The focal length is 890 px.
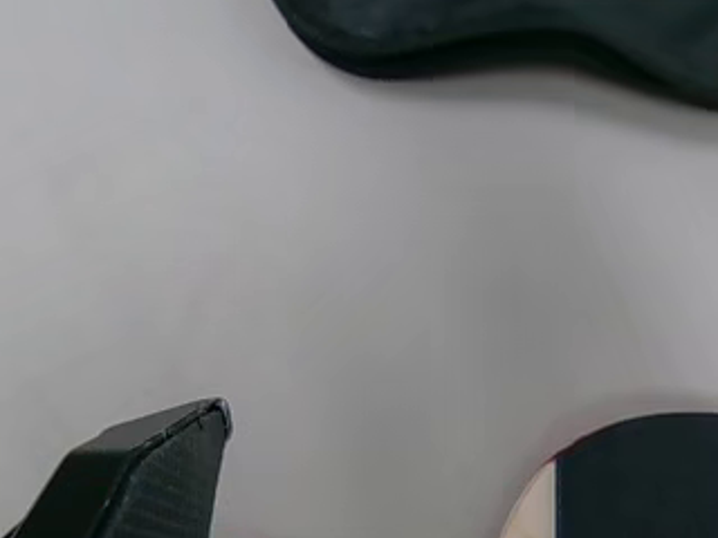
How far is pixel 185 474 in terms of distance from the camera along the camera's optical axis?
0.091m

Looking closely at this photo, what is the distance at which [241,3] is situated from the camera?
0.969 feet

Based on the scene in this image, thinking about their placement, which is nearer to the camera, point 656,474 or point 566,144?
point 656,474

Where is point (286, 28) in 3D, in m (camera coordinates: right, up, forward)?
(-0.023, 0.077, 0.294)

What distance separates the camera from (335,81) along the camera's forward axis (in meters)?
0.289

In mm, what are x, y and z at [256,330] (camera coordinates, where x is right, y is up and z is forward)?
(-28, -18, 252)

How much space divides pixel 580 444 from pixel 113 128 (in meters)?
0.162

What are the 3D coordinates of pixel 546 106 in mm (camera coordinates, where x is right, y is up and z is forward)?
(64, 55, 303)

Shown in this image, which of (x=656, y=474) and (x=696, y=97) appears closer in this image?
(x=656, y=474)

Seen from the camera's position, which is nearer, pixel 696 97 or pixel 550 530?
pixel 550 530

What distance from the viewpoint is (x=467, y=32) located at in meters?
0.287

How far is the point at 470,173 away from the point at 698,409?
10.4 cm

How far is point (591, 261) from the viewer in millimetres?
283

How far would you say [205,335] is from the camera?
248mm

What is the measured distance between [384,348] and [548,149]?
0.093 metres

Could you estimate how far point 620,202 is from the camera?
29.4cm

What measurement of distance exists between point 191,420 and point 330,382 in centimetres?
15.3

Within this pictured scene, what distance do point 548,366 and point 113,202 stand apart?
13.6 cm

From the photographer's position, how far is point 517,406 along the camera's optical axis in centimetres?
25.7

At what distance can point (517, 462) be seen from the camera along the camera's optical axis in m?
0.249

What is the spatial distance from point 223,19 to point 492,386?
144mm
